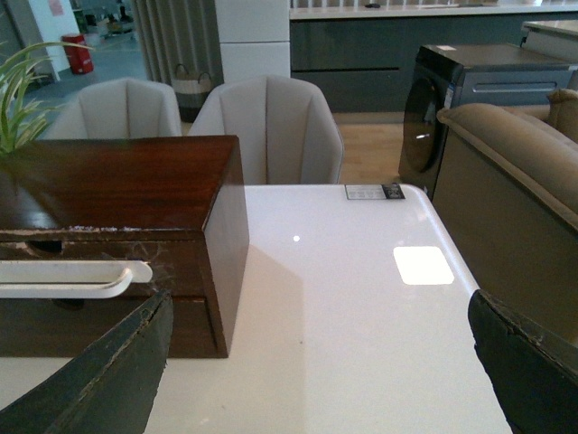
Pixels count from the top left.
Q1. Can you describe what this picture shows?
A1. Seen between two dark gripper fingers, a glossy white table holds a dark reddish-brown wooden box, with light-coloured chairs, a green plant and cabinets behind it.

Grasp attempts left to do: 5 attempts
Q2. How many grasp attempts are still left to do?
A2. There are 5 attempts left to do.

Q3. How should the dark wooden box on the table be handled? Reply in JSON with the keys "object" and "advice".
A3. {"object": "dark wooden box", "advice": "Grip it firmly, keep it level, and lift it rather than dragging it so the glossy tabletop isn't scratched."}

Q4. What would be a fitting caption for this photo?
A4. A dark wooden box with a pale handle rests on a glossy white table.

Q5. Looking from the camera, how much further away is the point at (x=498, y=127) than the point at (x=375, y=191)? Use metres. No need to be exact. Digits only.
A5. 0.48

